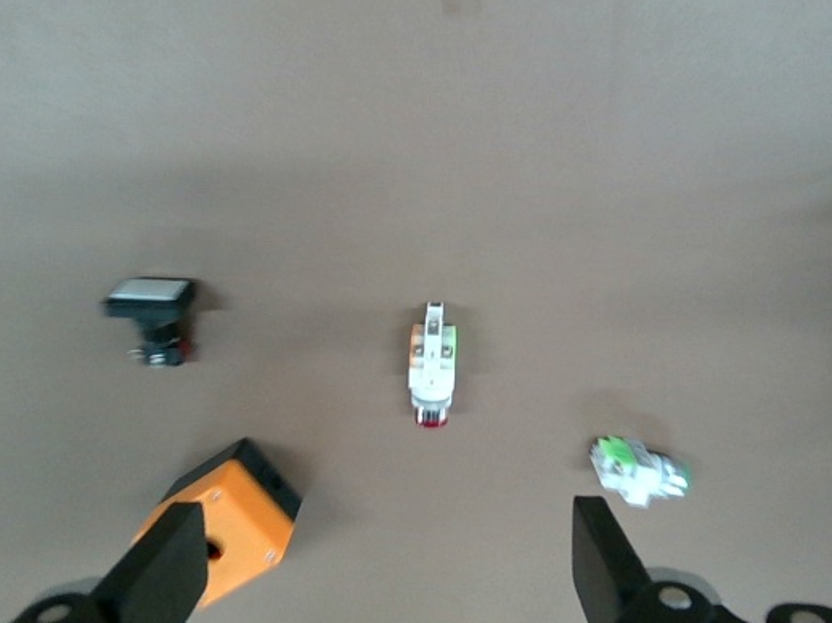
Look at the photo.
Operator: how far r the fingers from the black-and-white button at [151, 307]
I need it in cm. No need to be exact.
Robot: Approx. 30cm
